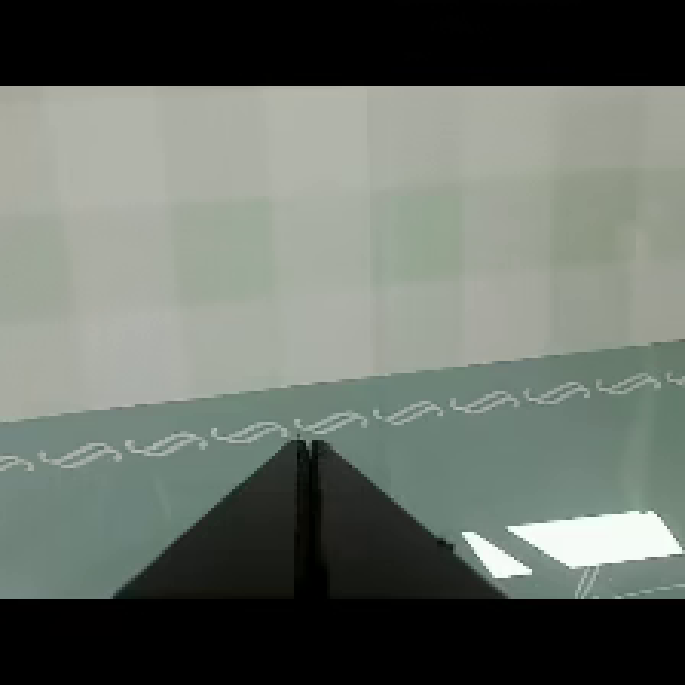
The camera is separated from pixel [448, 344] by 31 centimeters.
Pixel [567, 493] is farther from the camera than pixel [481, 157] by 5 centimeters.
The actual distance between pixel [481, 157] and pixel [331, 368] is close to 10 centimeters.
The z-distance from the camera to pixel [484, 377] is 32 centimeters.
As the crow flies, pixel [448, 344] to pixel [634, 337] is 9 centimeters.
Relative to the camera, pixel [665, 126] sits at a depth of 31 centimeters.
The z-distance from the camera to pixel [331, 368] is 31 centimeters.
